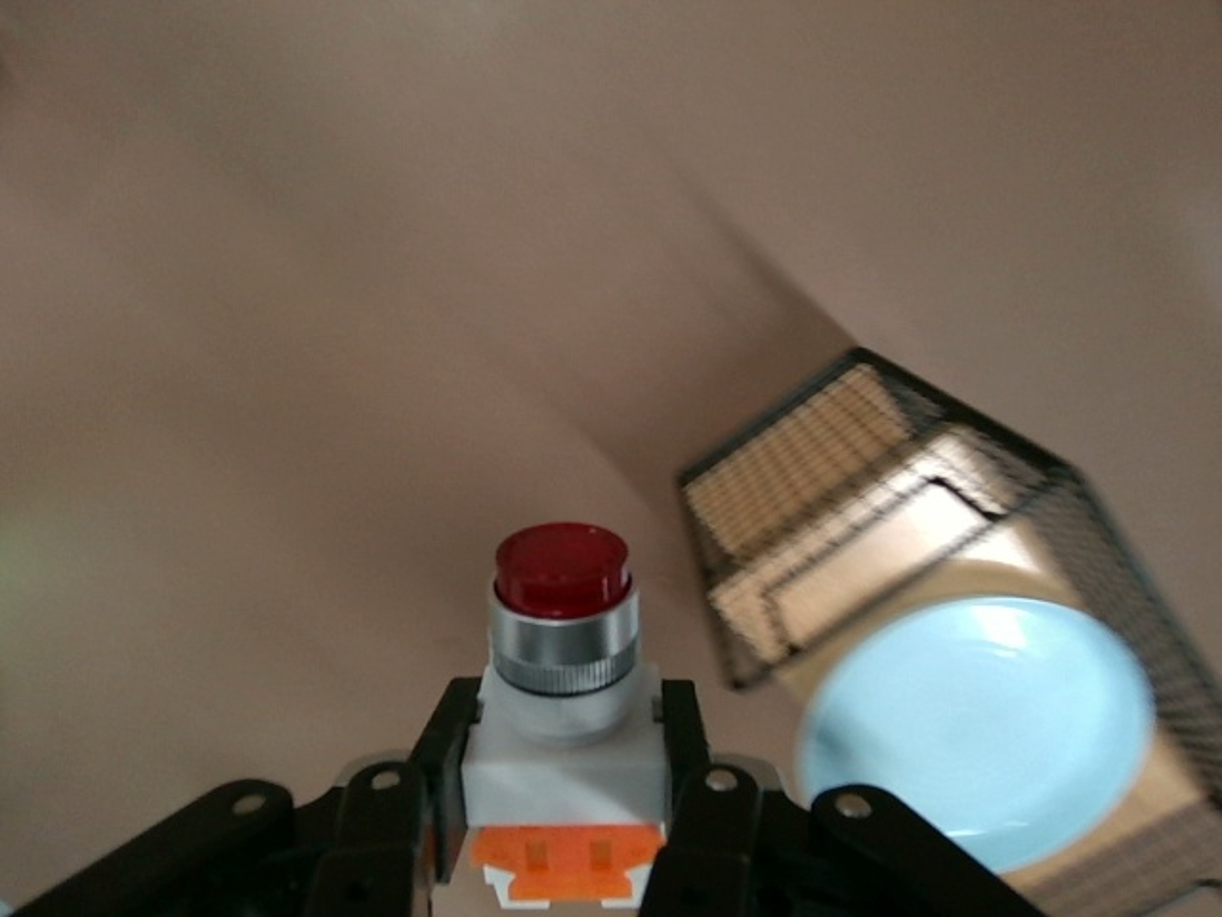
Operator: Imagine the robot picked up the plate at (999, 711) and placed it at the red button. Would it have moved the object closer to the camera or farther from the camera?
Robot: closer
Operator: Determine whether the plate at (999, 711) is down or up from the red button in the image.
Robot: down
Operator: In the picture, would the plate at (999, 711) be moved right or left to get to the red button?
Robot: left
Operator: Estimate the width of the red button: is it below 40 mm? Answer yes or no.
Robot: yes
